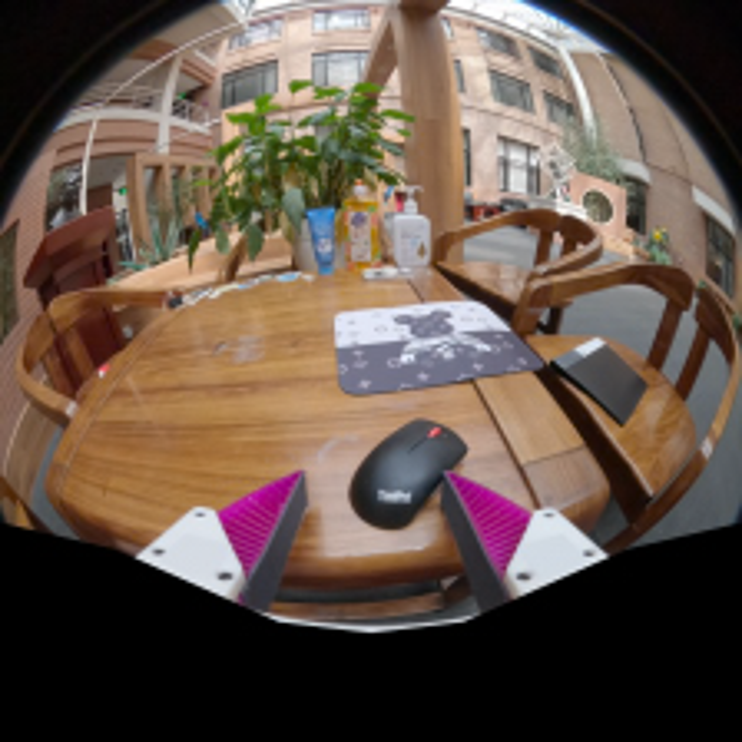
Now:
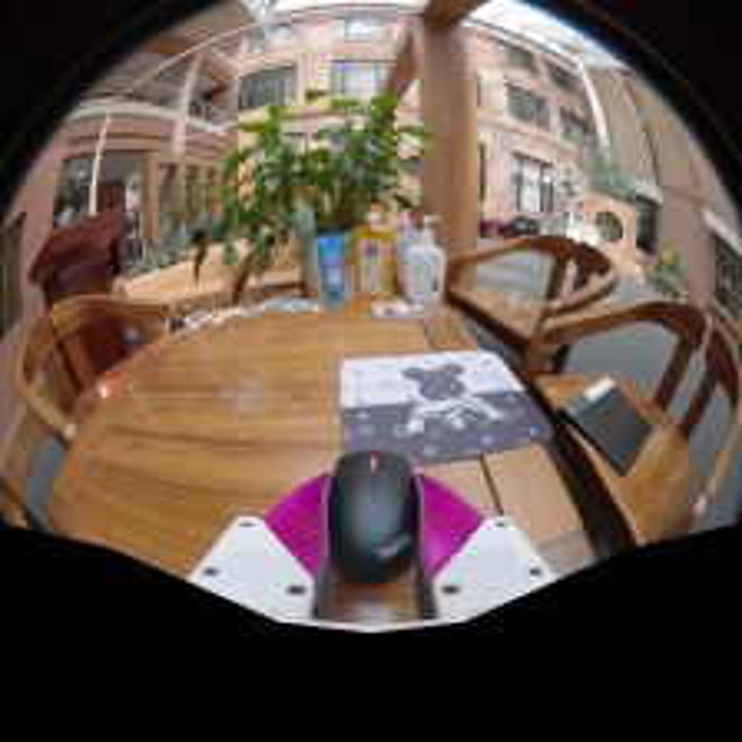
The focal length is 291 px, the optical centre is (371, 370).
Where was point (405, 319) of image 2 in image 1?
[394, 280]
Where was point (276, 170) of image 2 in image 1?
[265, 156]
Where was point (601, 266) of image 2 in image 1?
[586, 236]
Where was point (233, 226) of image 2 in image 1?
[224, 213]
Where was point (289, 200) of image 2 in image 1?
[278, 184]
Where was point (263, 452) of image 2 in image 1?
[262, 389]
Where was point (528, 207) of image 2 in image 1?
[515, 189]
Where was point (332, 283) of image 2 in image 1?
[323, 252]
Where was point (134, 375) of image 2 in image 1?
[134, 349]
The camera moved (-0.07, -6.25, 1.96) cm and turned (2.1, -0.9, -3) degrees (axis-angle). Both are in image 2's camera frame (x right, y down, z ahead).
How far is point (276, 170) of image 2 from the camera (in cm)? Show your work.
In image 1: (265, 156)
Lens distortion: too large to triangulate
Depth by eye: about 81.4 cm
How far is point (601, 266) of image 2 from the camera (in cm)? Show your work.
In image 1: (586, 236)
Lens distortion: too large to triangulate
Depth by eye: about 89.6 cm
